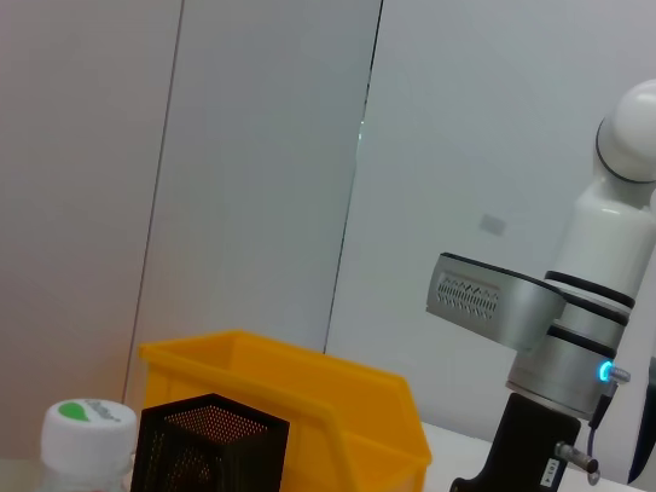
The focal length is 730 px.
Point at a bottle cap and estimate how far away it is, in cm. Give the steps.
Location: (87, 436)
Opposite edges: (41, 438), (134, 438)
Apparent size = 134 - 41 = 93 px
Real size ≈ 3.1 cm
Depth = focal length * real size / apparent size = 730 * 3.1 / 93 = 24.3 cm
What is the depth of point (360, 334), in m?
0.990
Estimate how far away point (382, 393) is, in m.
0.637
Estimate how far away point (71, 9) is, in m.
0.528
